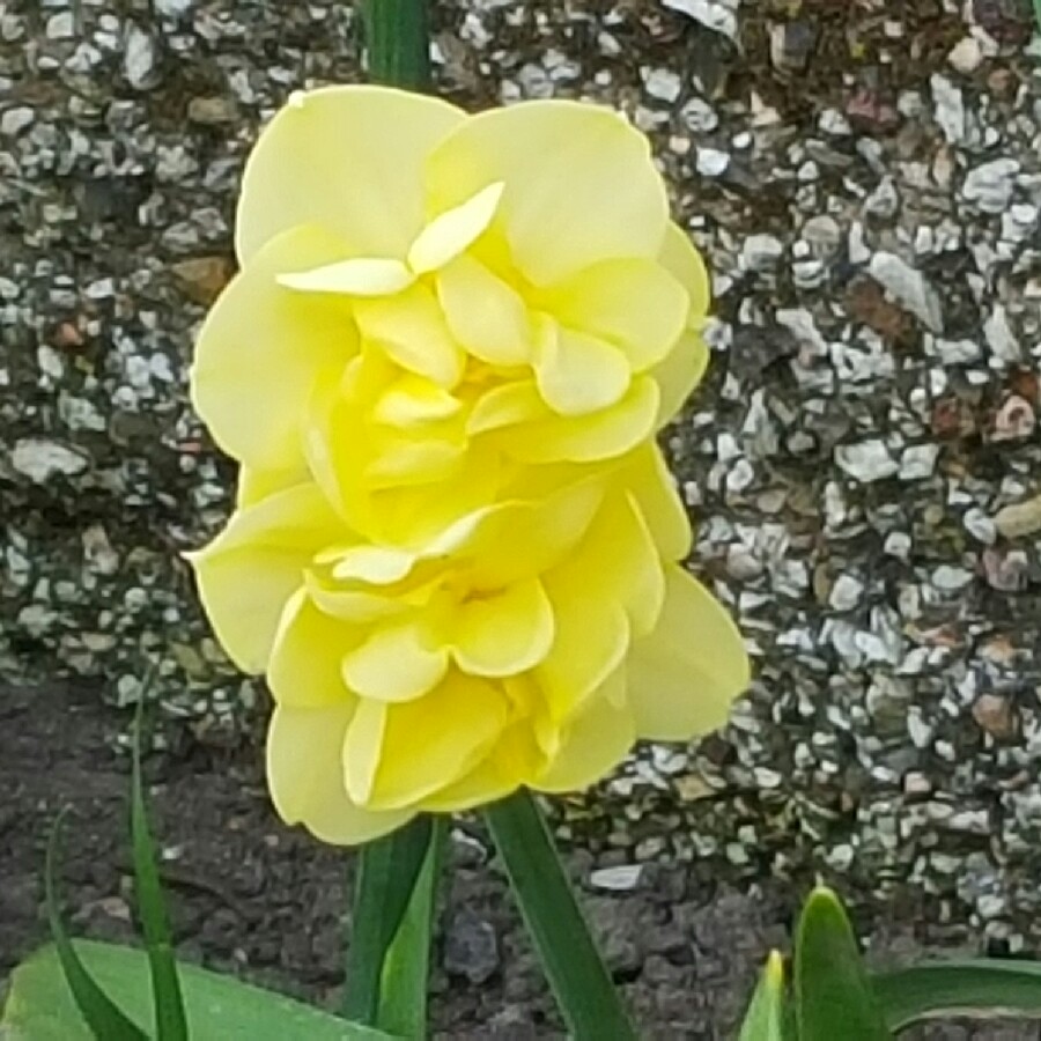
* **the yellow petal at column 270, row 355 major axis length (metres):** 0.031
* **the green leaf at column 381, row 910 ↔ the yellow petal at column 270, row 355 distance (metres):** 0.157
